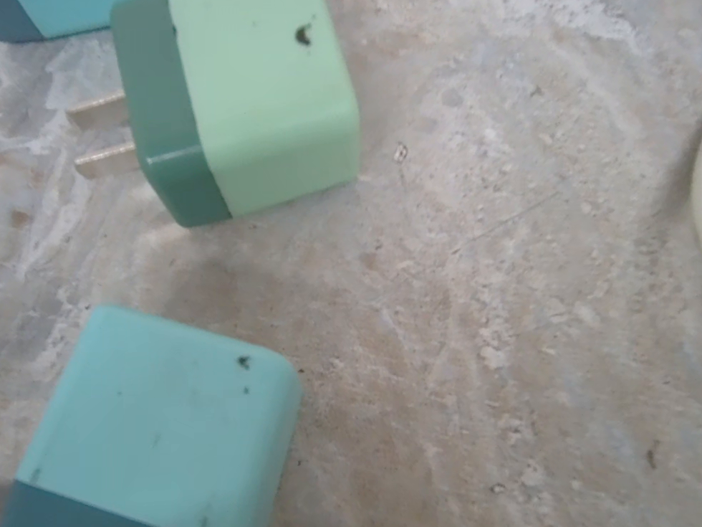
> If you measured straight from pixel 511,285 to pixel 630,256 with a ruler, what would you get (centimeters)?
~2.9 centimeters
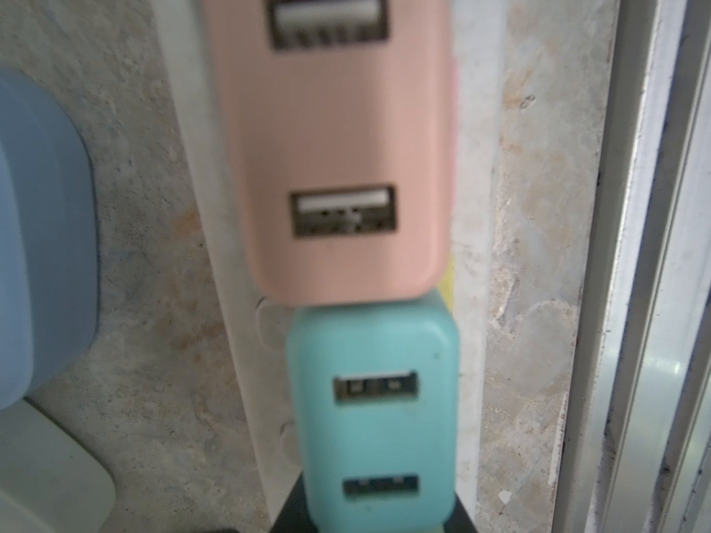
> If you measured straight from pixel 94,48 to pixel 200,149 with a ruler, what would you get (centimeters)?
~5.6 centimeters
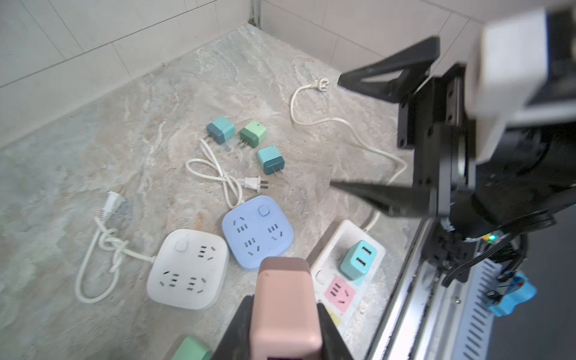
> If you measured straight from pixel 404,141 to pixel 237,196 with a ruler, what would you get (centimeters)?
~25.6 centimeters
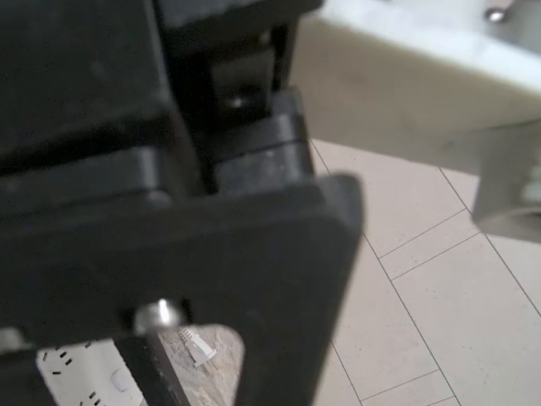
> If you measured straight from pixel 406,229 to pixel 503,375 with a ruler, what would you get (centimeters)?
~22.5 centimeters
